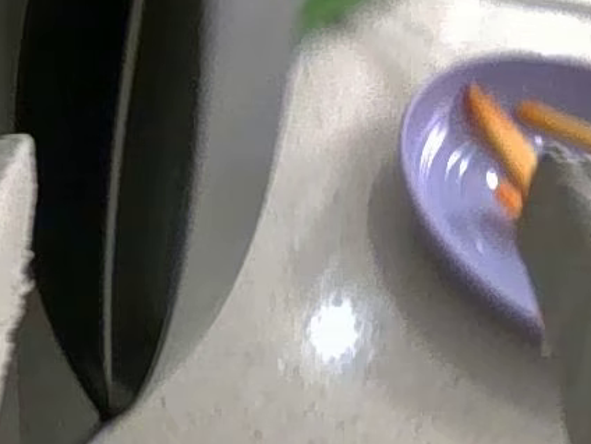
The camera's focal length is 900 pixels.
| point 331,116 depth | 49.3 cm. |
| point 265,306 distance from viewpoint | 40.0 cm. |
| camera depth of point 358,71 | 52.4 cm. |
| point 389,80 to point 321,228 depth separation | 8.6 cm. |
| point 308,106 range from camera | 49.6 cm. |
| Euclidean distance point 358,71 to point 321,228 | 12.6 cm. |
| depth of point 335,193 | 45.6 cm. |
